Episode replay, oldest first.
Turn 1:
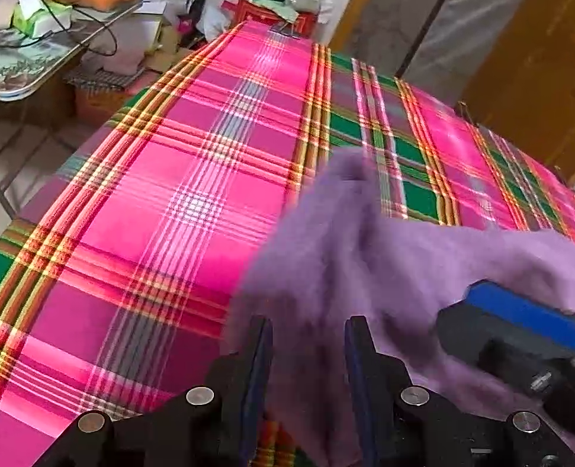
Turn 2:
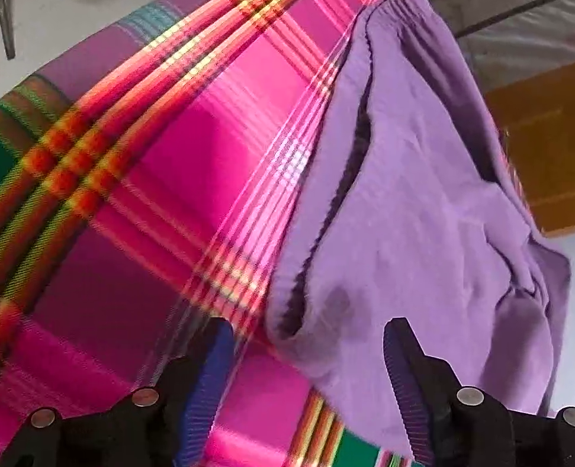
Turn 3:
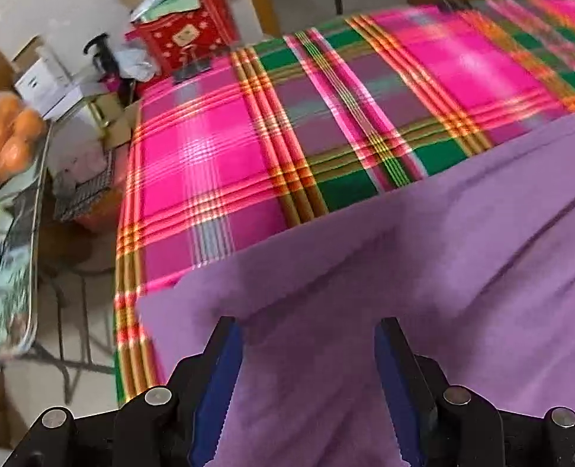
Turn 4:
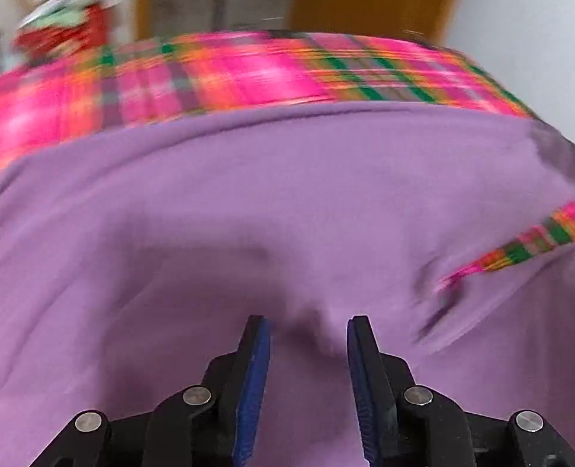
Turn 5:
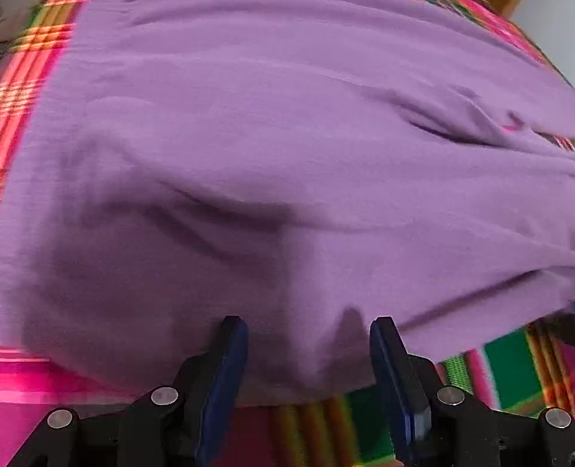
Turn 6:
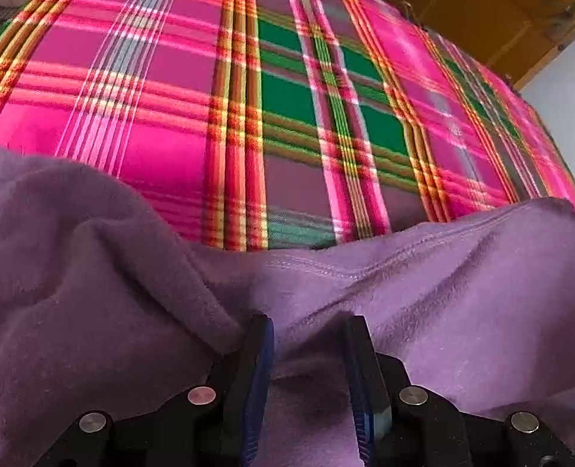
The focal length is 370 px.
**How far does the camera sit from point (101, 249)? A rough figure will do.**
approximately 10cm

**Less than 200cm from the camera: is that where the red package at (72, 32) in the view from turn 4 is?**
yes

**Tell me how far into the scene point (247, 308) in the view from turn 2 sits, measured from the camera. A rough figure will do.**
approximately 14cm

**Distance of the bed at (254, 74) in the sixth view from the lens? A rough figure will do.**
approximately 22cm

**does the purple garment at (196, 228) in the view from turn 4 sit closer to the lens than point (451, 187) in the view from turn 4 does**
yes

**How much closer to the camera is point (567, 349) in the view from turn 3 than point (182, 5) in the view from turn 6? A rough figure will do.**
8cm

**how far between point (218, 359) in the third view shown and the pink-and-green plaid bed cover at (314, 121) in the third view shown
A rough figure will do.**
approximately 24cm

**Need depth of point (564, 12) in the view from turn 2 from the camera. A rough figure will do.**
approximately 112cm

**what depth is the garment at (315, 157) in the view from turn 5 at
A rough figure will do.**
approximately 16cm

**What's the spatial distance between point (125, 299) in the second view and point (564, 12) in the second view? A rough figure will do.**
approximately 202cm

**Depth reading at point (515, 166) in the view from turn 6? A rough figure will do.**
approximately 35cm

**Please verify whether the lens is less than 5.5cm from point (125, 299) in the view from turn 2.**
no

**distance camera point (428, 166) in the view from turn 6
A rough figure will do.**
approximately 25cm

